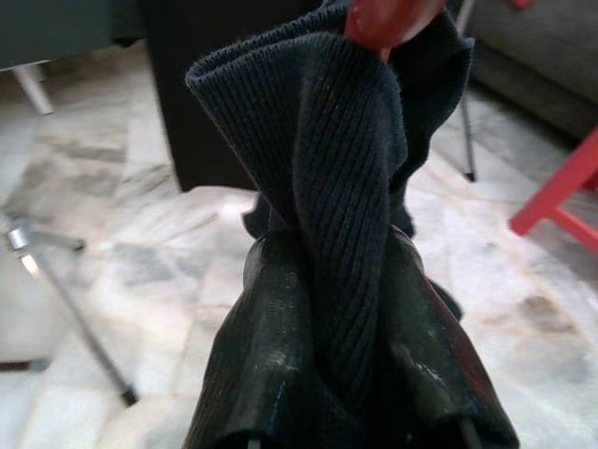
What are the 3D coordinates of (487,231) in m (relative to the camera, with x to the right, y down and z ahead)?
(0.511, 0.022, 1.047)

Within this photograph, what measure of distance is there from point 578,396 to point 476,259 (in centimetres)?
35.5

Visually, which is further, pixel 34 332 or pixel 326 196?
pixel 34 332

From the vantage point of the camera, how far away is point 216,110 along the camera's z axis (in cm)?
7.0

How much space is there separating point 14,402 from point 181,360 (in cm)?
33.4

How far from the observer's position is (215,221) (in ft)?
3.449

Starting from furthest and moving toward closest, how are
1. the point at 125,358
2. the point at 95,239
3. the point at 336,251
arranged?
the point at 95,239 > the point at 125,358 > the point at 336,251

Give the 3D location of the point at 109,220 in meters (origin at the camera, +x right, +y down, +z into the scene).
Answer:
(-0.541, -0.009, 1.045)

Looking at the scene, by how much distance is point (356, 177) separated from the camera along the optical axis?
0.062 meters

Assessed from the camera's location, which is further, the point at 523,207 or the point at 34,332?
the point at 523,207

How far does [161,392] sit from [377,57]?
86.1 centimetres

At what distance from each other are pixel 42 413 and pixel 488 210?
3.911 feet

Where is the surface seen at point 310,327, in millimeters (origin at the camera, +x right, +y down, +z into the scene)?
(1, 16, 58)

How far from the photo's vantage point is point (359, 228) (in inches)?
2.43

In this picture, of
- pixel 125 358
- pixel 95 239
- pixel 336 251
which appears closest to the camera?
pixel 336 251

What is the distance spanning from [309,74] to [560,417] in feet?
3.194

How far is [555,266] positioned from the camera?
98.6cm

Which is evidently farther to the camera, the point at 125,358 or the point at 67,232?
the point at 67,232

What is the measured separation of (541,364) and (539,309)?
0.452ft

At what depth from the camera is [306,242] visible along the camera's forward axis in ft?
0.216

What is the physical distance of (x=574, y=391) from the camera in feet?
2.629

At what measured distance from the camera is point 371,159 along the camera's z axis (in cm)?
6.3

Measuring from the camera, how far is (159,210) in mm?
1072
